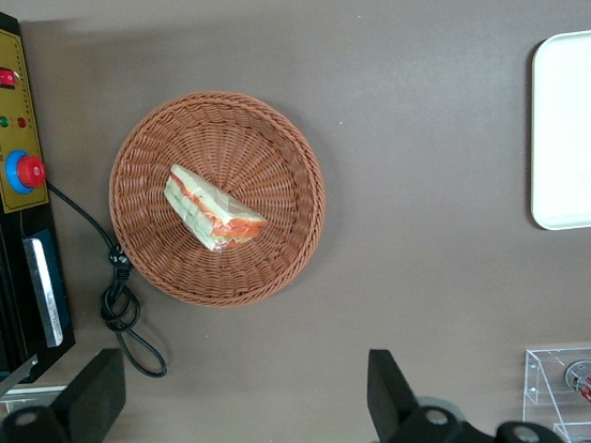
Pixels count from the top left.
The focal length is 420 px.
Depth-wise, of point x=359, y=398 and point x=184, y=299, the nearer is point x=184, y=299.
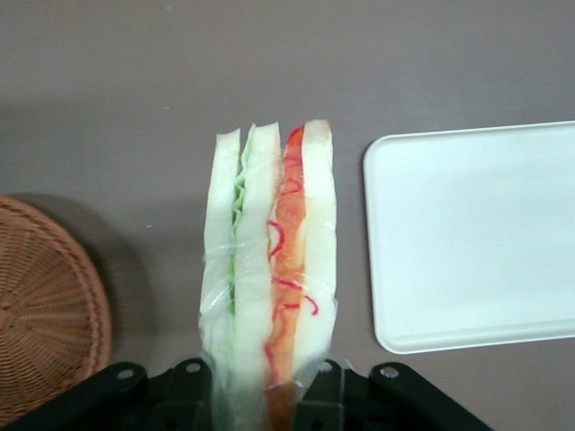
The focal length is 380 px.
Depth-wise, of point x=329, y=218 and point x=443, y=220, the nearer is point x=329, y=218.
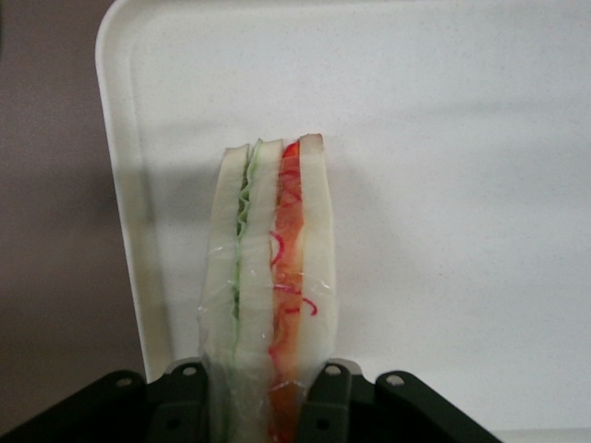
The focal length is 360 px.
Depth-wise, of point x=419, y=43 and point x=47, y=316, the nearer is point x=419, y=43.
